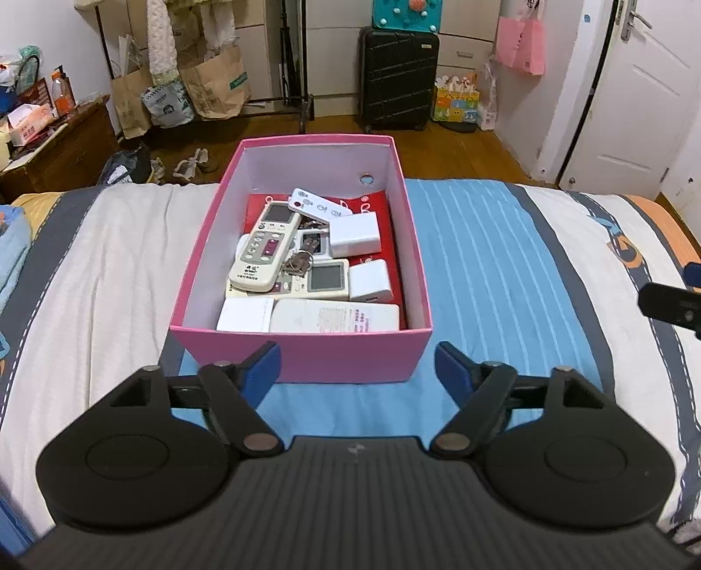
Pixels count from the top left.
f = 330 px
If you stretched a string from the spot at pixel (x=437, y=55) straight to the spot at pixel (x=260, y=108), how long would it be? Tell me briefly.
=> ~37.5 in
Quick one: depth of the spot at pixel (x=417, y=204)? Tell me briefly.
=> Somewhere near 18.9 in.
Can you tell if the spot at pixel (x=345, y=128) is more than 86 in away from the camera? Reply YES or NO.
=> NO
